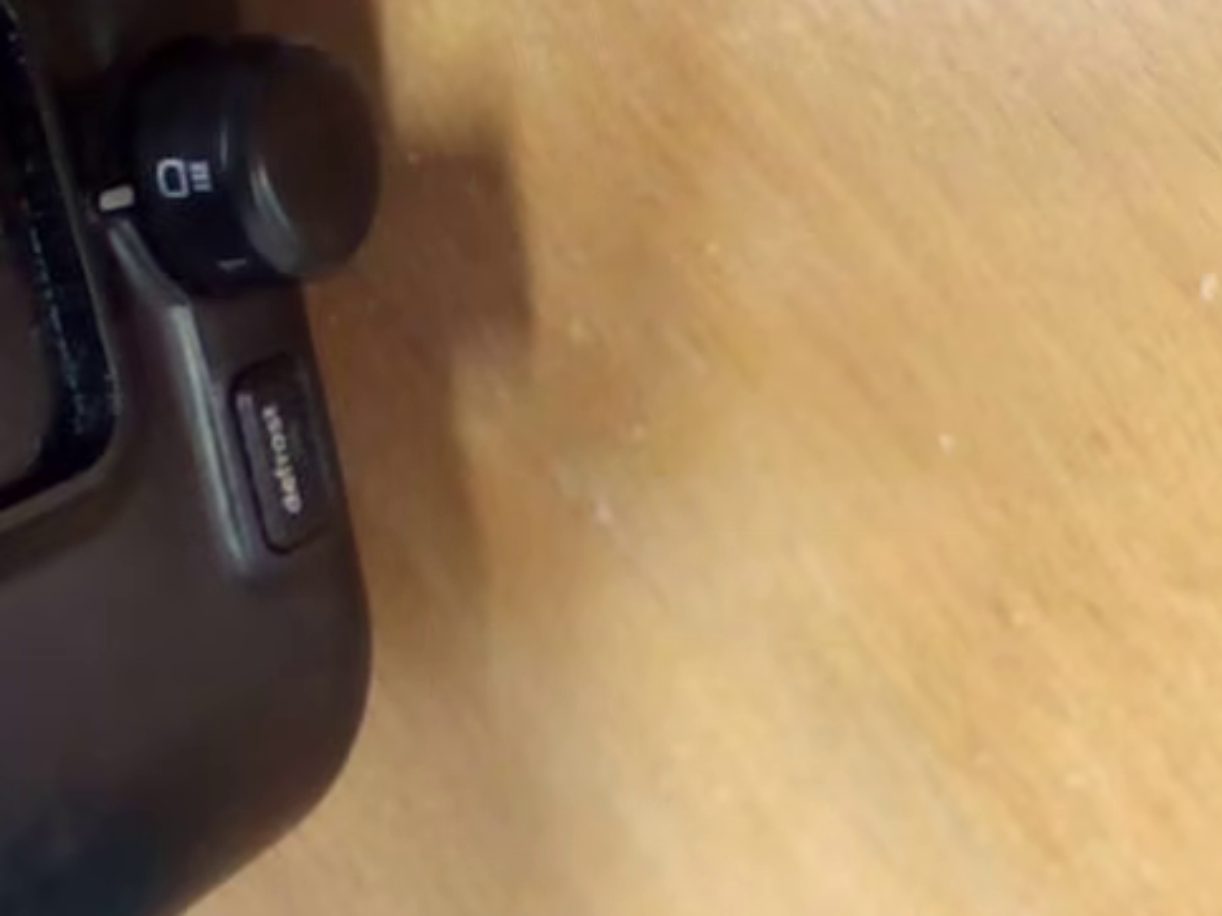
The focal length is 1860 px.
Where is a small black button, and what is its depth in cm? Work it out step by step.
Location: (269, 396)
Edges: (263, 364), (307, 541)
Apparent size = √((307 − 263)² + (541 − 364)²) = 182 px
Actual size ≈ 2.9 cm
Distance from the camera = focal length × actual size / apparent size = 1860 × 2.9 / 182 = 29.6 cm
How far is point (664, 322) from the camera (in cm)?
31.6
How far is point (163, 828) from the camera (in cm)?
28.7
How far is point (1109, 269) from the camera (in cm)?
27.3
